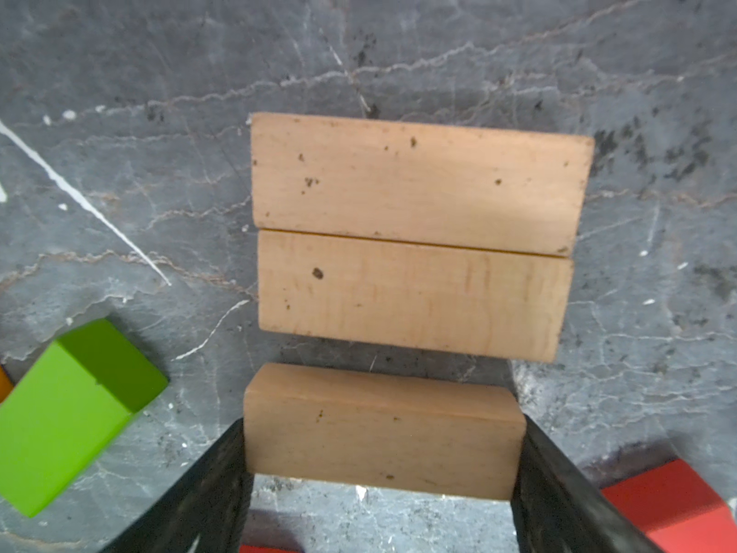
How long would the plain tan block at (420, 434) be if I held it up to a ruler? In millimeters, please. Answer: Approximately 74mm.
